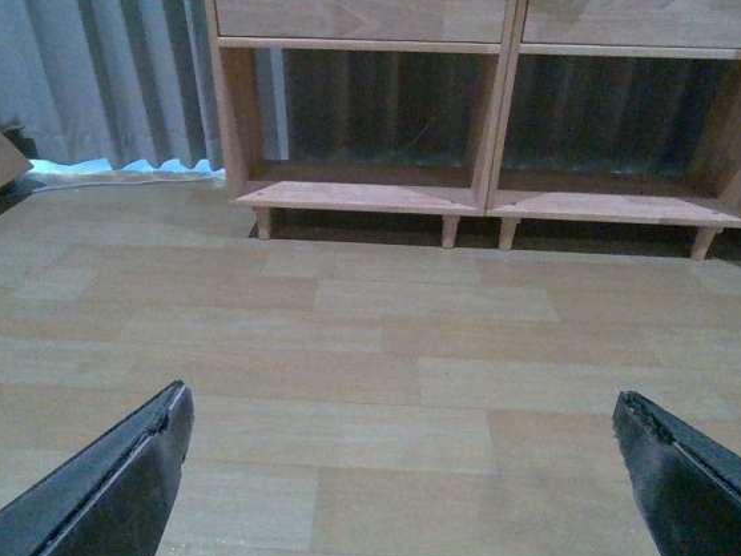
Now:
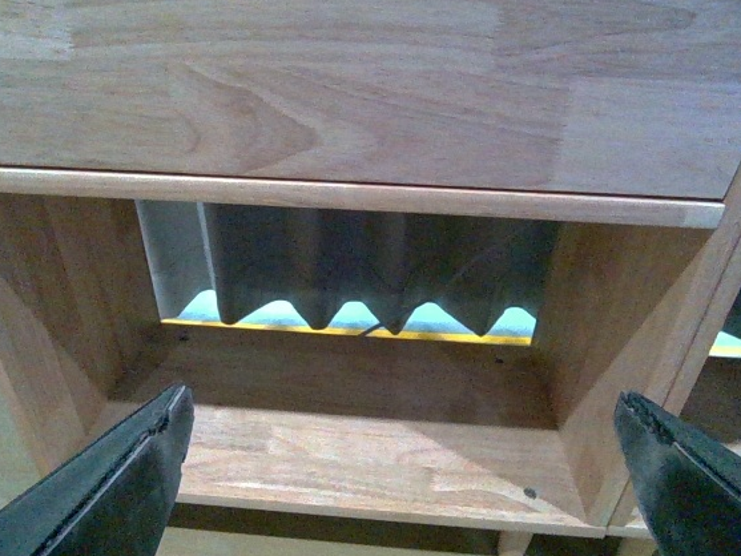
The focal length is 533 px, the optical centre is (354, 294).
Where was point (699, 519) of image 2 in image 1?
on the gripper
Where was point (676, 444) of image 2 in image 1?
on the gripper
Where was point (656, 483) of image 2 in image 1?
on the gripper
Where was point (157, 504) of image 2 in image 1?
on the gripper
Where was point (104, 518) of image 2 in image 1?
on the gripper
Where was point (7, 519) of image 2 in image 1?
on the gripper
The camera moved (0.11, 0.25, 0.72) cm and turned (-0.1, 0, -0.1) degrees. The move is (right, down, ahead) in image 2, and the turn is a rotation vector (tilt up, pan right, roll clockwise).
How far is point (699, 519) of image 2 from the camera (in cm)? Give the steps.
In image 1: it moves with the camera, so can't triangulate
Depth by eye ≈ 8.0 cm
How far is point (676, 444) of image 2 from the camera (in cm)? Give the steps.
In image 1: it moves with the camera, so can't triangulate
Depth by eye ≈ 8.4 cm
